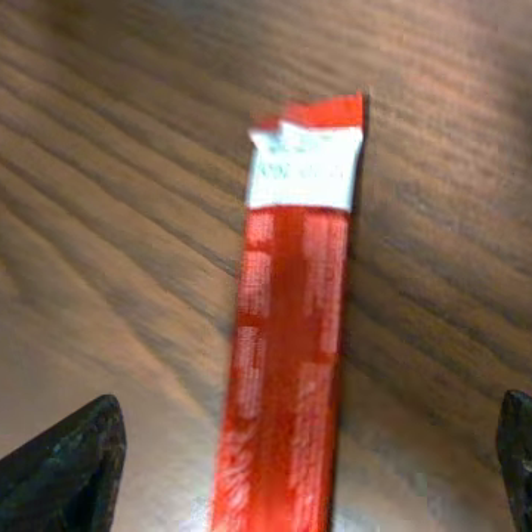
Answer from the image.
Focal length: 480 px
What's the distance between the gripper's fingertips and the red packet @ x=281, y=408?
2.6 cm

